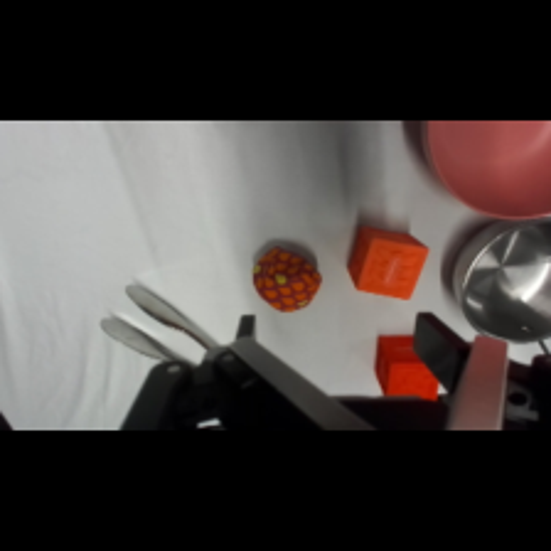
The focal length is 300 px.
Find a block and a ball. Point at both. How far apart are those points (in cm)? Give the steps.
Block: at (387, 261), depth ~ 28.9 cm
Ball: at (286, 276), depth ~ 30.2 cm
Gap in the image plane ~ 9.9 cm
Depth gap = 30.2 - 28.9 = 1.3 cm
Distance = sqrt(gap in the image plane**2 + depth gap**2) = sqrt(9.9**2 + 1.3**2) = 10.0 cm
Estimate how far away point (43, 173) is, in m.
0.32
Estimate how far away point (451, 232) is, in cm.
32.2
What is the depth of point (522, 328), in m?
0.33
